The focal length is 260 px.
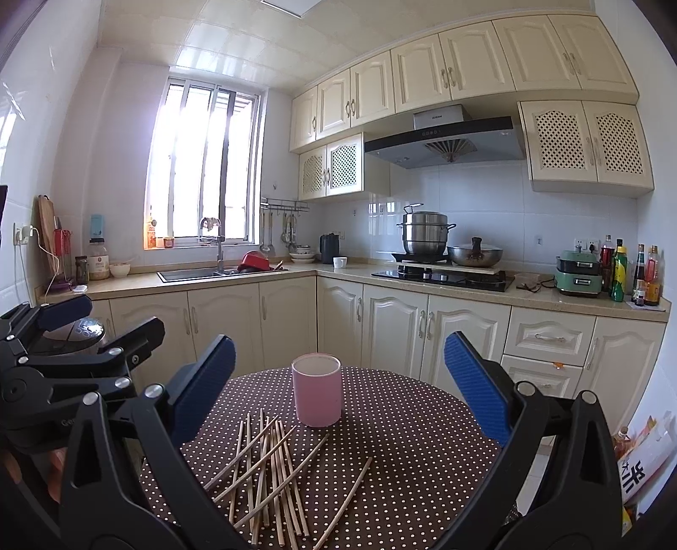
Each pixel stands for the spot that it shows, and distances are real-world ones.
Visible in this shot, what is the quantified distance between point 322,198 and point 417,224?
0.97m

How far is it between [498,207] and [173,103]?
245.6 centimetres

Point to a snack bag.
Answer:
[643, 461]

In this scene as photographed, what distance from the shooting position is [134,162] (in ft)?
4.08

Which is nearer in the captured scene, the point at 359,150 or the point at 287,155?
the point at 359,150

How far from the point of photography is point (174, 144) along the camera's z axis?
4.957 feet

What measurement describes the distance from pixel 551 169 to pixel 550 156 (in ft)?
0.22

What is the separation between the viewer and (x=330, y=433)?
36.1cm

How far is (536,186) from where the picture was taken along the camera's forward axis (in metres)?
1.08

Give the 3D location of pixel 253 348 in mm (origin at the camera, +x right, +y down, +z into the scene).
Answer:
(-515, 519, 1428)

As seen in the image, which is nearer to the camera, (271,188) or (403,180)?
(403,180)

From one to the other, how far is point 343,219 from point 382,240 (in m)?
0.47

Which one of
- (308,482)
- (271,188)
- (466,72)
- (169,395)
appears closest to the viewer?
(169,395)

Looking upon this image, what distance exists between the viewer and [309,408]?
376mm

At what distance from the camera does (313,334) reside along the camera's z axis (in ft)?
5.80

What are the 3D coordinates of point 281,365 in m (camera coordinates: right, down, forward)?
(-0.383, 0.679, 1.574)

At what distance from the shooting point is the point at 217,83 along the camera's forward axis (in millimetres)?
1646

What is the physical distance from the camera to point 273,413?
0.41 metres
